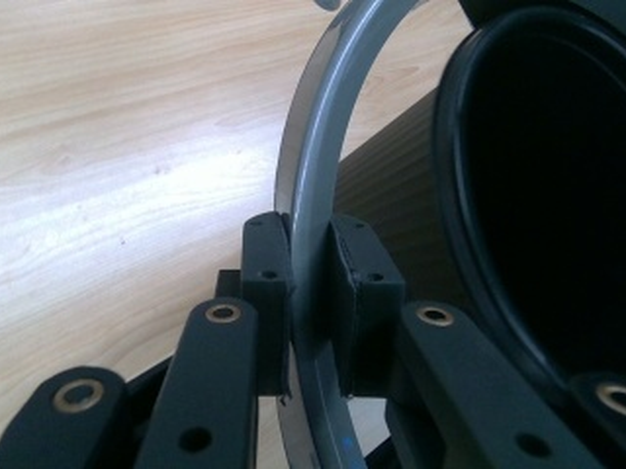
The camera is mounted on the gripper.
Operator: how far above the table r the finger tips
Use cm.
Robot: 31.3
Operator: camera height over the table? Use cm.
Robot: 41.0
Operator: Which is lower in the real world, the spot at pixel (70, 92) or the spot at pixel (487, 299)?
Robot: spot at pixel (70, 92)
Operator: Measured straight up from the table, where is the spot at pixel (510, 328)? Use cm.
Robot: 27.7
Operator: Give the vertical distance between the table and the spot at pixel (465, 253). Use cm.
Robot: 27.0
